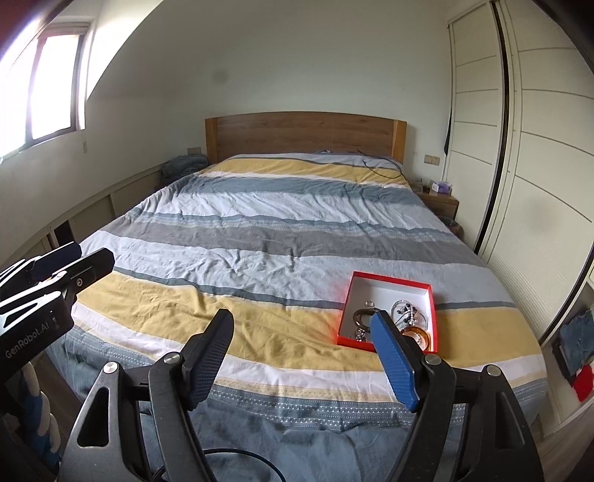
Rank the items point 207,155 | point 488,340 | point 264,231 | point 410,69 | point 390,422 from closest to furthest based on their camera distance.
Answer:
point 390,422
point 488,340
point 264,231
point 410,69
point 207,155

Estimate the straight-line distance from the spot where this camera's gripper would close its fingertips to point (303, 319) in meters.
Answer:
0.352

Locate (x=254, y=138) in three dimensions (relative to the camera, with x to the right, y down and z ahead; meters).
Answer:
(-0.431, -1.022, 1.842)

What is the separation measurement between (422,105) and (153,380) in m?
2.330

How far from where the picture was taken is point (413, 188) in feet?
5.711

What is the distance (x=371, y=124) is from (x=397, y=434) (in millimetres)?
2038

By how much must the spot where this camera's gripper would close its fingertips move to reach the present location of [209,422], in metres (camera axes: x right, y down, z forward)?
(-0.142, 0.220, 0.125)

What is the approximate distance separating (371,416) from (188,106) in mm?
2547

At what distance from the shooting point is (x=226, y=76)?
1576 millimetres

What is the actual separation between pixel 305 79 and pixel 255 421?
2.192 m

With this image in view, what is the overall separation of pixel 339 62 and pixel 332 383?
2.211 meters

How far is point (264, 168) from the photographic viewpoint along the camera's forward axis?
155.9 centimetres

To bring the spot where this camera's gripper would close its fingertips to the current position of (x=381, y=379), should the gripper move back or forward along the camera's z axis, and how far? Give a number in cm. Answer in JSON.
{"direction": "forward", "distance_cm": 20.4}

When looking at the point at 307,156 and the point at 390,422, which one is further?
the point at 307,156

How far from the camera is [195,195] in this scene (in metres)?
1.192

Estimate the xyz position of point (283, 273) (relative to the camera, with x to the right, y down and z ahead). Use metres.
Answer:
(-0.050, 0.054, 0.599)

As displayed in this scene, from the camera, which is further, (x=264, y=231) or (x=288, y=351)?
(x=264, y=231)

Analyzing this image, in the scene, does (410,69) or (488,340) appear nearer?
(488,340)

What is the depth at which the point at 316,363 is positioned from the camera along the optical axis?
376 mm

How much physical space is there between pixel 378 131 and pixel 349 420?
201.3 cm

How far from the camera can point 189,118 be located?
5.871ft

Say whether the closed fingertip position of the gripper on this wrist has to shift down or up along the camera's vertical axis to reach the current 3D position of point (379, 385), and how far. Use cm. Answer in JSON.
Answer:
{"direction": "down", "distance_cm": 18.8}

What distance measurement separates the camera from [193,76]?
155.6 cm

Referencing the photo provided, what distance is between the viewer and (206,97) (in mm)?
1682

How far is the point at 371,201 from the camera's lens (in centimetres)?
113.9

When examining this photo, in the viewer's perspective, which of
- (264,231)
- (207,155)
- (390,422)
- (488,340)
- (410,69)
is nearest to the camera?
(390,422)

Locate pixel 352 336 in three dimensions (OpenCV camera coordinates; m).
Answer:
(0.101, 0.167, 0.430)
